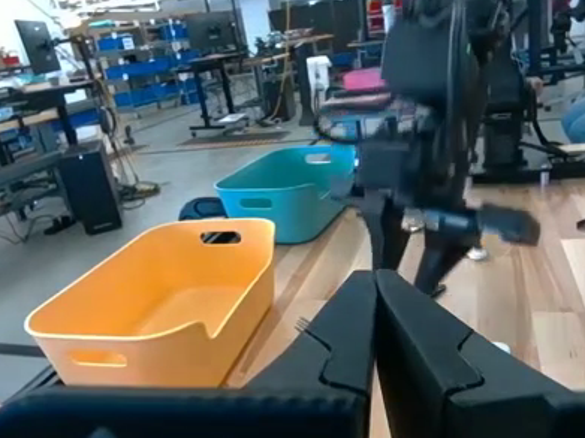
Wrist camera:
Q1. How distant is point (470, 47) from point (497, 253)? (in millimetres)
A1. 256mm

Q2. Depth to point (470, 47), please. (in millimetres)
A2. 323mm

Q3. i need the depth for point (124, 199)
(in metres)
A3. 4.141m

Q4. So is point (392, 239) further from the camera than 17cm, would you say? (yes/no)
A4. yes

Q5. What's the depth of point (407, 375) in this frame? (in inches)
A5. 3.0in

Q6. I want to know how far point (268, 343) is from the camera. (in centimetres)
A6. 43.2cm

